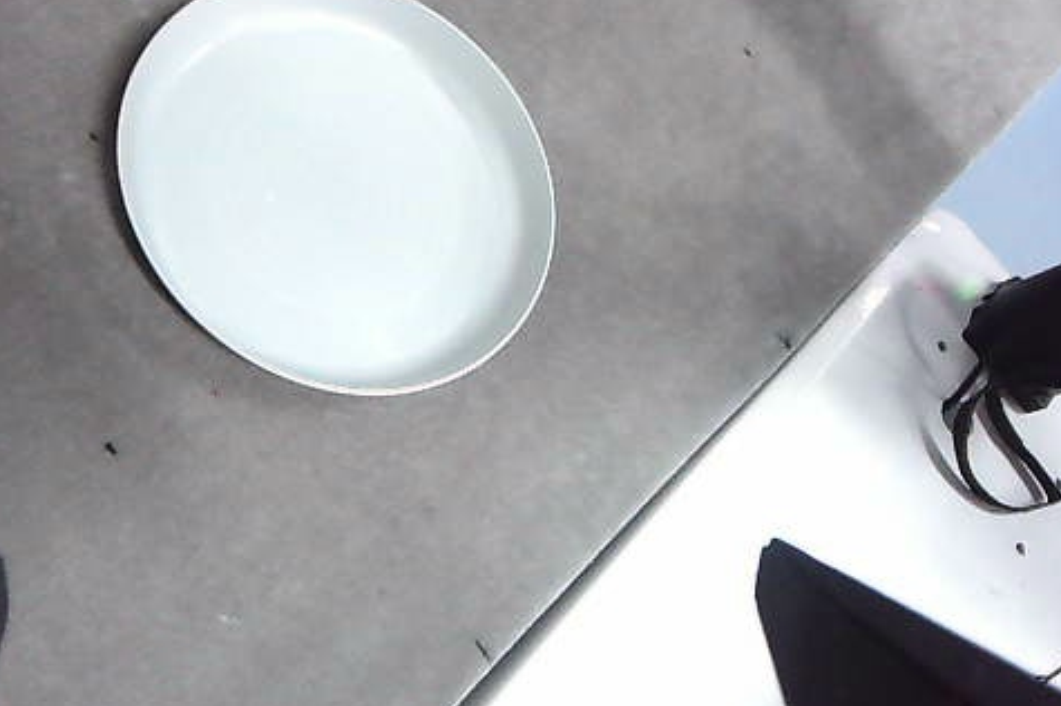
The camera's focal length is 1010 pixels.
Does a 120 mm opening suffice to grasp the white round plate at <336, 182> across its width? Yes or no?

no

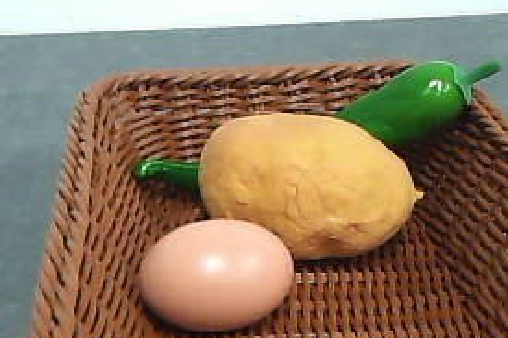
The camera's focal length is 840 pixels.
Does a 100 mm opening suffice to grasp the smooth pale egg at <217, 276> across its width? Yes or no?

yes

